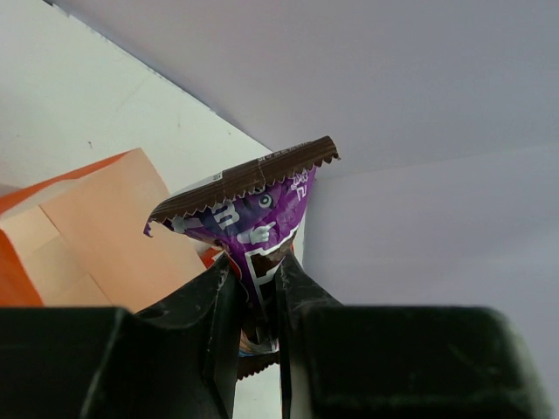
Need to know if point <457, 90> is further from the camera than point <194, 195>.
Yes
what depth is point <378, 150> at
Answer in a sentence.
The depth of point <378, 150> is 81.3 centimetres.
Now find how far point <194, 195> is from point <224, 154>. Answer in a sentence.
The distance from point <224, 154> to point <194, 195> is 63.3 centimetres.
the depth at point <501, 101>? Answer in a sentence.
Point <501, 101> is at a depth of 60.0 centimetres.
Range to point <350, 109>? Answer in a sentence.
The camera is separated from point <350, 109> by 66.8 centimetres.
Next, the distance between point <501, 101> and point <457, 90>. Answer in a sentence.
The segment joining point <501, 101> and point <457, 90> has a length of 9.0 centimetres.
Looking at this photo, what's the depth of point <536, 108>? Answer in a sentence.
The range from the camera to point <536, 108> is 60.5 centimetres.
